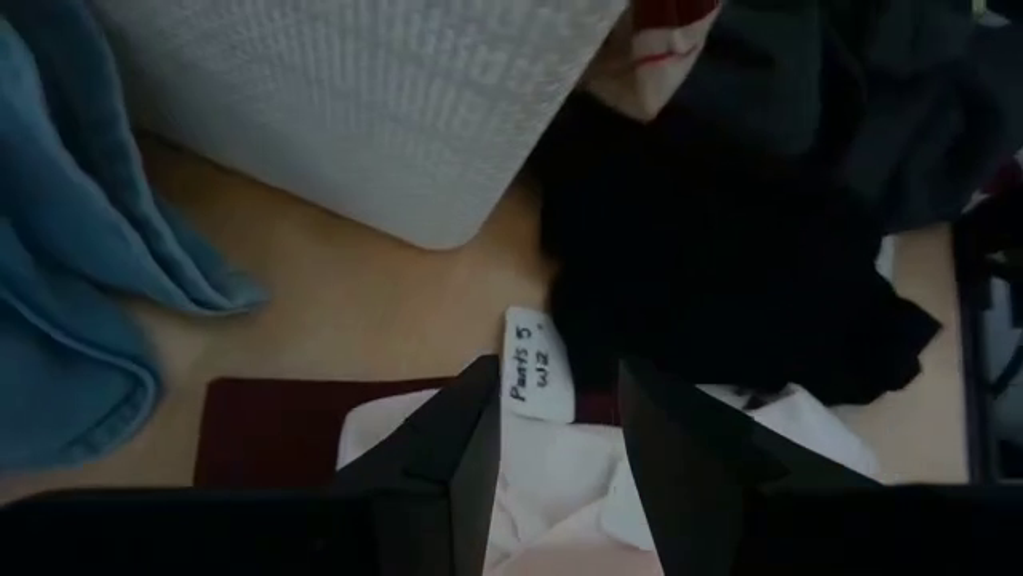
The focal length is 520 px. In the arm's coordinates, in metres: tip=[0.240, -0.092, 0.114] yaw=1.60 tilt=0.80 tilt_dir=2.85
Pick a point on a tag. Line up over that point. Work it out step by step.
Tag: pixel (537, 389)
Spot straight below the gripper: (455, 446)
Gap right in the picture ≈ 0.035 m
Gap up in the picture ≈ 0.024 m
Picture right, in the arm's axes = (cos(yaw), sin(yaw)) = (cos(1.60), sin(1.60)) = (-0.029, 1.000)
Picture up, in the arm's axes = (-sin(yaw), cos(yaw)) = (-1.000, -0.029)
Move = gap right × picture right + gap up × picture up = 0.035 × (-0.029, 1.000) + 0.024 × (-1.000, -0.029) = (-0.025, 0.034) m
Goal = tip + move = (0.240, -0.092) + (-0.025, 0.034) = (0.215, -0.058) m
Distance to move = √((-0.025)² + 0.034²) = 0.042 m
Lined up before the move (within 0.02 m)? 0.042 ≥ 0.02, so no
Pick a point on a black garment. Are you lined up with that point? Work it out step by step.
Black garment: pixel (720, 282)
Spot straight below the gripper: (455, 446)
Gap right in the picture ≈ 0.106 m
Gap up in the picture ≈ 0.068 m
Picture right, in the arm's axes = (cos(yaw), sin(yaw)) = (cos(1.60), sin(1.60)) = (-0.029, 1.000)
Picture up, in the arm's axes = (-sin(yaw), cos(yaw)) = (-1.000, -0.029)
Move = gap right × picture right + gap up × picture up = 0.106 × (-0.029, 1.000) + 0.068 × (-1.000, -0.029) = (-0.071, 0.104) m
Goal = tip + move = (0.240, -0.092) + (-0.071, 0.104) = (0.169, 0.012) m
Distance to move = √((-0.071)² + 0.104²) = 0.126 m
Lined up (within 0.02 m)? 0.126 ≥ 0.02, so no
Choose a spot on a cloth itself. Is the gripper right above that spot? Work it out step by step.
Cloth itself: pixel (93, 237)
Spot straight below the gripper: (455, 446)
Gap right in the picture ≈ -0.126 m
Gap up in the picture ≈ 0.054 m
Picture right, in the arm's axes = (cos(yaw), sin(yaw)) = (cos(1.60), sin(1.60)) = (-0.029, 1.000)
Picture up, in the arm's axes = (-sin(yaw), cos(yaw)) = (-1.000, -0.029)
Move = gap right × picture right + gap up × picture up = -0.126 × (-0.029, 1.000) + 0.054 × (-1.000, -0.029) = (-0.050, -0.128) m
Goal = tip + move = (0.240, -0.092) + (-0.050, -0.128) = (0.190, -0.220) m
Distance to move = √((-0.050)² + (-0.128)²) = 0.137 m
Lined up (within 0.02 m)? 0.137 ≥ 0.02, so no
